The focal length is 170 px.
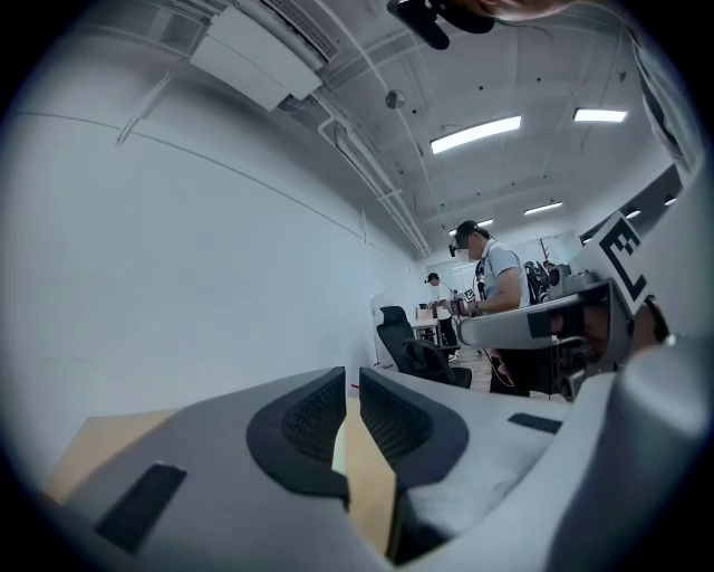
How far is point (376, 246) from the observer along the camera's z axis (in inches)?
105.20

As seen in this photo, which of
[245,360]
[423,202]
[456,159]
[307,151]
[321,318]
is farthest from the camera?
[423,202]

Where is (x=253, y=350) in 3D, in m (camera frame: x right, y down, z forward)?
(-0.569, 0.359, 0.821)

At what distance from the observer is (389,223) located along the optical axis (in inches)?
139.42

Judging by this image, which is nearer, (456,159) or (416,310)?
(456,159)

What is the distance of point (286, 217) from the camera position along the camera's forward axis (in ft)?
3.971

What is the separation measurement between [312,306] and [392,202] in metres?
2.078

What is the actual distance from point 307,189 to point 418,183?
9.393 feet

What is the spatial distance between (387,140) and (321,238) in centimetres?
204.1

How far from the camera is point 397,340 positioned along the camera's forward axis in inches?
56.11

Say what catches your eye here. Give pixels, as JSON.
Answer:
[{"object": "tabletop", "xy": [370, 486]}]

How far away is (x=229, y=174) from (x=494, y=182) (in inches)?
203.65

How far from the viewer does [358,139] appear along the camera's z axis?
4.455 ft

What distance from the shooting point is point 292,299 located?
1134 millimetres

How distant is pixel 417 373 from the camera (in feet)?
3.640

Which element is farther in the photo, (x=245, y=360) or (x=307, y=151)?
(x=307, y=151)

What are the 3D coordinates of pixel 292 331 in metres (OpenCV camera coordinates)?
(-0.426, 0.306, 1.073)

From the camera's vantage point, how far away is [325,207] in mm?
1687
